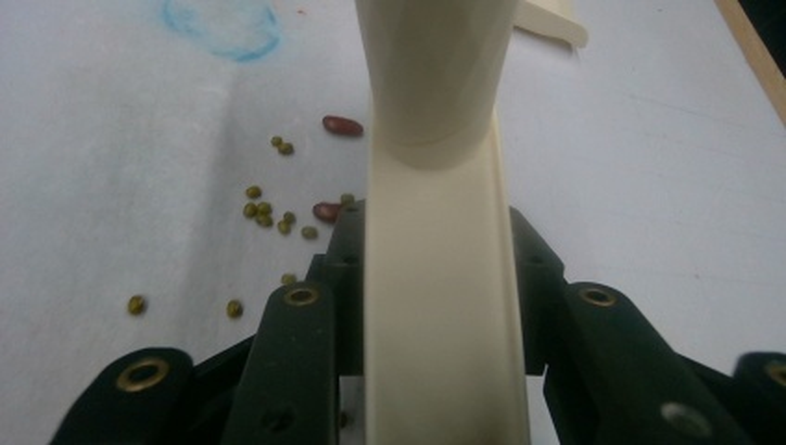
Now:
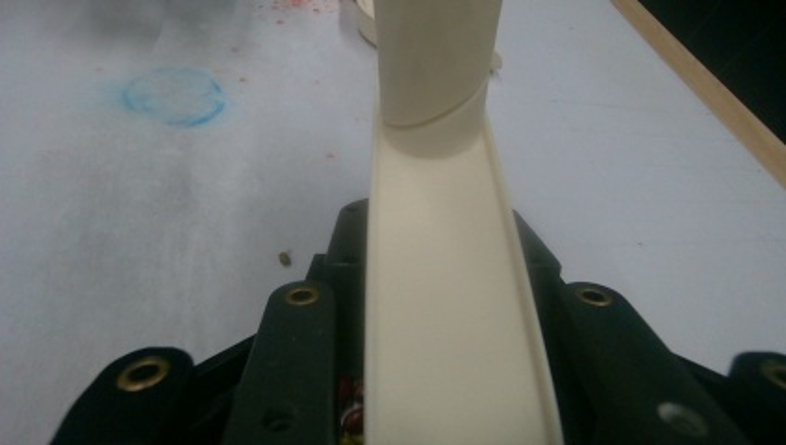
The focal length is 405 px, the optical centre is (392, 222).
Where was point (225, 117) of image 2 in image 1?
[278, 56]
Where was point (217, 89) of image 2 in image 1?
[272, 20]
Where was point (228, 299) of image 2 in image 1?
[269, 280]
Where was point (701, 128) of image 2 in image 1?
[776, 154]
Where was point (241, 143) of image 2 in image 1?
[295, 92]
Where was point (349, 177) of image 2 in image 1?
hidden
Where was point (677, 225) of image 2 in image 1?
[736, 261]
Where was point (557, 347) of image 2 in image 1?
on the gripper
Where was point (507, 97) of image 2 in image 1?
[583, 83]
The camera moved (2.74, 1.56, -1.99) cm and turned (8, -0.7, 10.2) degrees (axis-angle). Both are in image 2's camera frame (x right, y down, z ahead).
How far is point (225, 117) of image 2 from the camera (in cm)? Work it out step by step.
Same point in image 1: (278, 56)
Lens distortion: small
With the camera's turn undone = (278, 56) rotated by (-8, 0.7, -10.2) degrees = (267, 140)
Parallax in x = 267 − 225 = 42 px
Pixels from centre = 267 − 392 = -125 px
Depth = (focal length × move right − pixels from centre × move ahead) / parallax = (405 × 2.74 − (-125) × (-1.99)) / 42 = (1109.7 − 248.75) / 42 = 860.95 / 42 = 20.5 cm
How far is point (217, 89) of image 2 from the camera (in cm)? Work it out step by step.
Same point in image 1: (272, 20)
Lens distortion: small
With the camera's turn undone = (272, 20) rotated by (-8, 0.7, -10.2) degrees = (256, 109)
Parallax in x = 256 − 217 = 39 px
Pixels from centre = 256 − 392 = -136 px
Depth = (focal length × move right − pixels from centre × move ahead) / parallax = (405 × 2.74 − (-136) × (-1.99)) / 39 = (1109.7 − 270.64) / 39 = 839.06 / 39 = 21.5 cm
